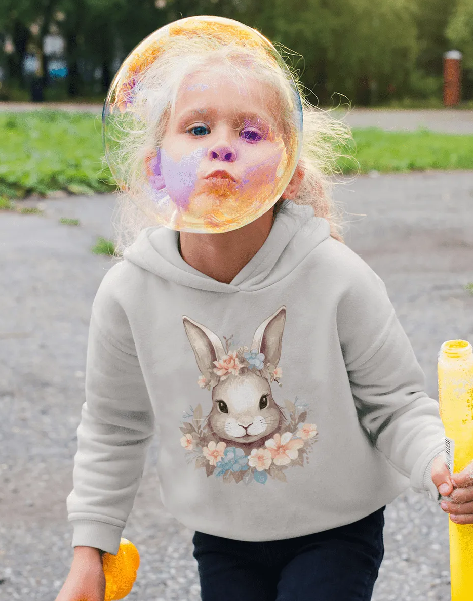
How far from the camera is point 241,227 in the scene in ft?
5.51

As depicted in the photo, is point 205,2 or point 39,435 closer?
point 39,435

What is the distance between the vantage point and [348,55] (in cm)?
2905

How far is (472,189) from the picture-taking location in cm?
1024

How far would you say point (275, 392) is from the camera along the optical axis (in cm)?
169

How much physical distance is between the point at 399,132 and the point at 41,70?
19.5 m

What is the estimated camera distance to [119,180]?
5.62 feet

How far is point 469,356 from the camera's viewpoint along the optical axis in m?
1.30

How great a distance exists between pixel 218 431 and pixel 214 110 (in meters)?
0.55

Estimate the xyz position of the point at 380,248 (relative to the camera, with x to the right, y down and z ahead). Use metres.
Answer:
(1.04, -0.38, 7.11)

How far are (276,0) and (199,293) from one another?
28.3 metres

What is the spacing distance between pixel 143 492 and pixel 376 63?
92.6 feet

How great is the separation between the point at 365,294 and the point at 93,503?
61 centimetres

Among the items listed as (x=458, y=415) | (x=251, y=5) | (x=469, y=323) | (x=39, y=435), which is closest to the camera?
(x=458, y=415)

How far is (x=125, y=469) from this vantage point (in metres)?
1.82

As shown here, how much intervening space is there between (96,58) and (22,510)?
1239 inches

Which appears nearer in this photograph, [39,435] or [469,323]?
[39,435]

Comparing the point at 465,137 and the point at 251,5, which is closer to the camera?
the point at 465,137

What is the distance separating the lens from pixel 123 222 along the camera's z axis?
6.42ft

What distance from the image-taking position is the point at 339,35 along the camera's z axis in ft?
94.9

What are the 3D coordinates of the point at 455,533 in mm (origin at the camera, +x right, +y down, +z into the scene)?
(319, 341, 1439)

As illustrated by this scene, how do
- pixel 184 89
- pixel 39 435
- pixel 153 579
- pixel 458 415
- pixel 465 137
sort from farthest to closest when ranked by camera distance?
pixel 465 137 > pixel 39 435 > pixel 153 579 > pixel 184 89 > pixel 458 415

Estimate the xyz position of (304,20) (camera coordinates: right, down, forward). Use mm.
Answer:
(1944, -8044, 28398)
